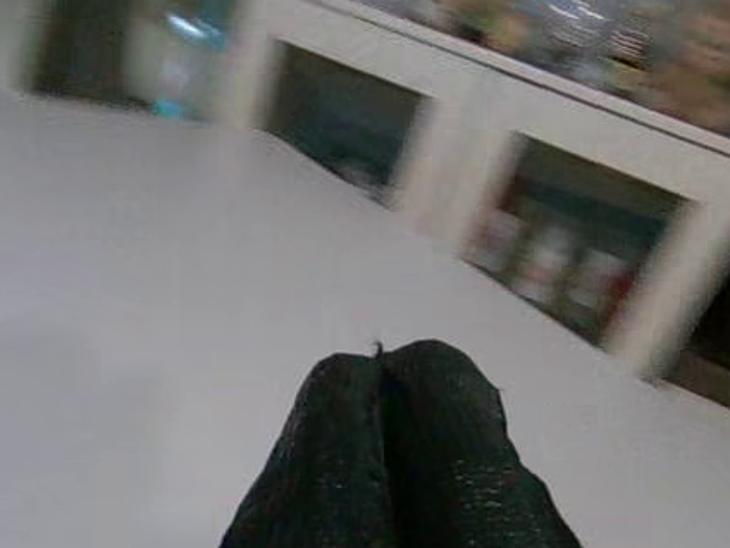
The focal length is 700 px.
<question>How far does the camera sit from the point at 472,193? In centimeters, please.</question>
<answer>106.3 centimeters</answer>
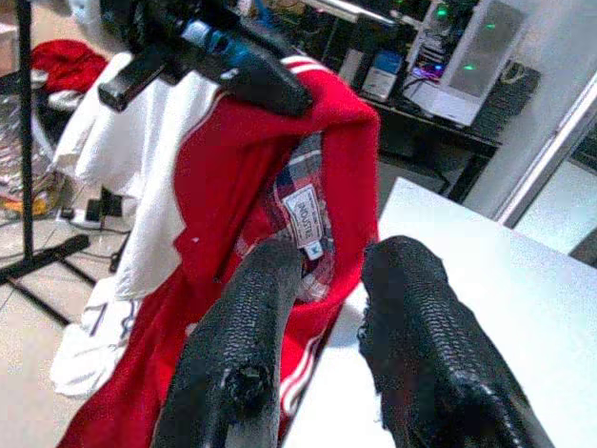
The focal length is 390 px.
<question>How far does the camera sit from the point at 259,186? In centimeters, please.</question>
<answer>23.0 centimeters</answer>
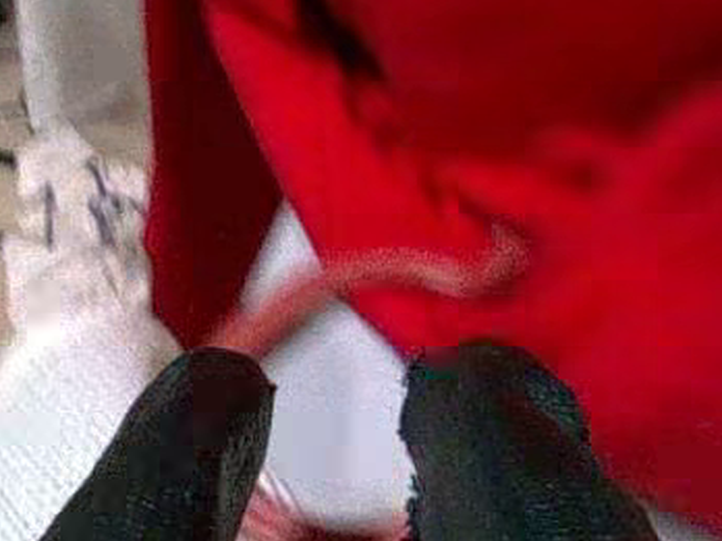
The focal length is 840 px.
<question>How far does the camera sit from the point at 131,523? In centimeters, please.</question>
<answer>6.3 centimeters</answer>
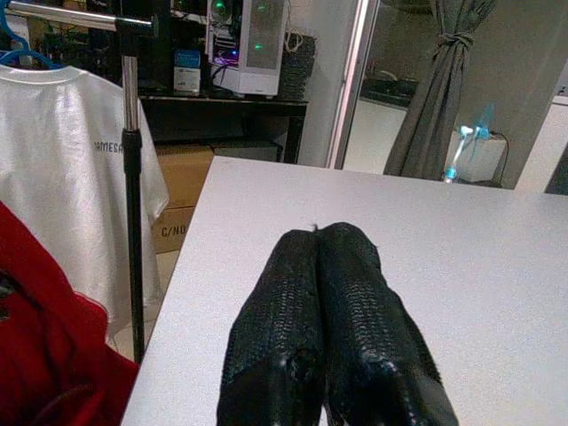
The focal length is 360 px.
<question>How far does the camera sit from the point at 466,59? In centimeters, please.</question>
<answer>135.3 centimeters</answer>
